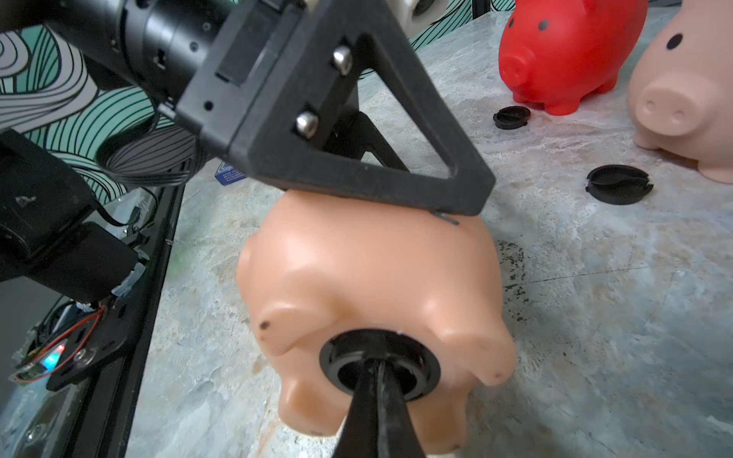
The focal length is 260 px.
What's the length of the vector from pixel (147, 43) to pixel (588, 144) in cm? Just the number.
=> 31
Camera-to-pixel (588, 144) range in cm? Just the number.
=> 23
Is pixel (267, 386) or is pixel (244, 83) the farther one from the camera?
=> pixel (267, 386)
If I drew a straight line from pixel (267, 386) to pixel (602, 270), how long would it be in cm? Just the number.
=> 22
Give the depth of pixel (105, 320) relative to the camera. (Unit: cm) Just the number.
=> 25
